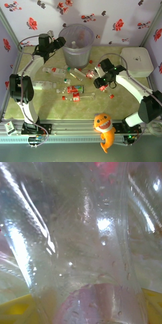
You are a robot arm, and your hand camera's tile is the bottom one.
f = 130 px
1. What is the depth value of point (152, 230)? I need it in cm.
The camera is 19 centimeters from point (152, 230).
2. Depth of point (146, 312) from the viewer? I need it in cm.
Looks like 7 centimeters.
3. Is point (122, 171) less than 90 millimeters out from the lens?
No
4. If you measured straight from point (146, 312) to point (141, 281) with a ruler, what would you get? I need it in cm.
About 15 centimeters apart.
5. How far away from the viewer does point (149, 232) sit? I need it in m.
0.19 meters from the camera.
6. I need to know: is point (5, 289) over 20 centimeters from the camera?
Yes
